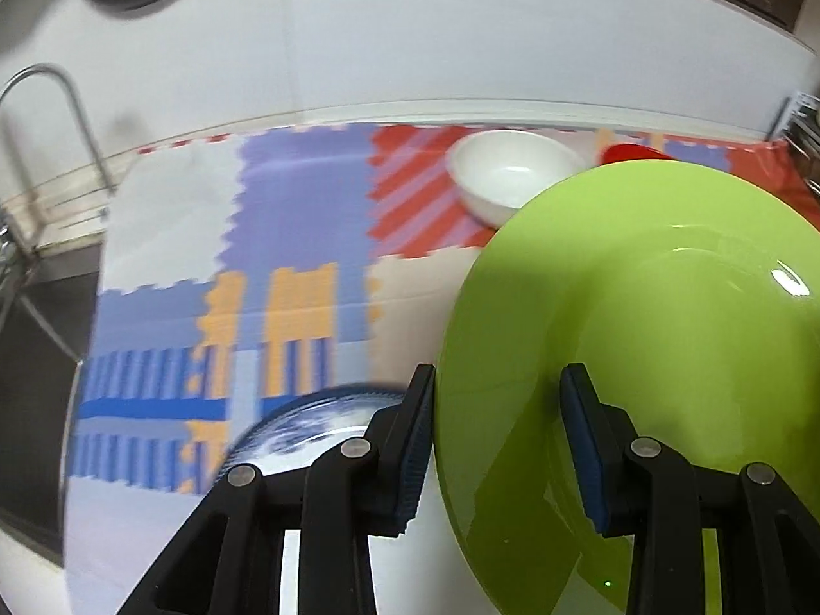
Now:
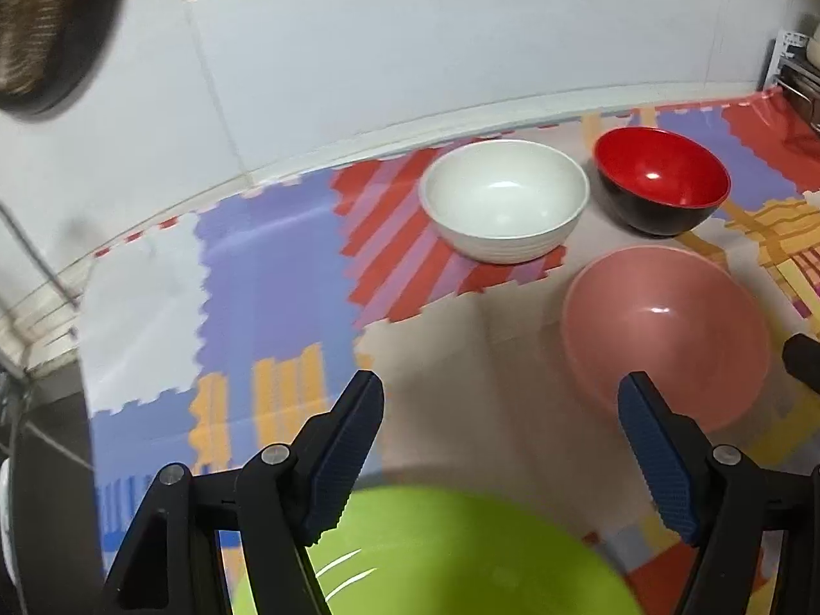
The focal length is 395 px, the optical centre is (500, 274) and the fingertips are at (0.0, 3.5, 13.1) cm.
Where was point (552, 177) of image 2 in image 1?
[563, 174]
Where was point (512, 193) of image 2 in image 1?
[526, 178]
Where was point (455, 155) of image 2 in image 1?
[483, 136]
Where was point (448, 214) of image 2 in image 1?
[469, 183]
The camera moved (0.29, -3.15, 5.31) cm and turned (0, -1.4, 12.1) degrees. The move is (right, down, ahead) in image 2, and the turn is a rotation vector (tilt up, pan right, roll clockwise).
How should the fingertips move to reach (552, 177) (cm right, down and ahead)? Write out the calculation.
Match in image 1: (563, 174)
Lens distortion: too large to triangulate
Depth by eye ≈ 33.1 cm
Right of the camera ≈ 4.4 cm
Down from the camera ≈ -8.3 cm
From the fingertips = (right, down, depth) - fingertips = (4.4, -8.3, 33.1) - (0.0, 3.5, 13.1) = (4.4, -11.8, 20.0) cm
Is that point where the fingertips would close? no
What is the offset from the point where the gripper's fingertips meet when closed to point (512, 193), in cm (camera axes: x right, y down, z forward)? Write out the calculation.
Match in image 1: (526, 178)
Lens distortion: too large to triangulate
Depth by eye ≈ 34.2 cm
Right of the camera = (x - centre x) · depth / focal length = (512 - 500) · 34.2 / 395 = 1.0 cm
Down from the camera = (y - centre y) · depth / focal length = (193 - 274) · 34.2 / 395 = -7.0 cm
From the fingertips = (right, down, depth) - fingertips = (1.0, -7.0, 34.2) - (0.0, 3.5, 13.1) = (1.0, -10.5, 21.1) cm
Is that point where the fingertips would close? no
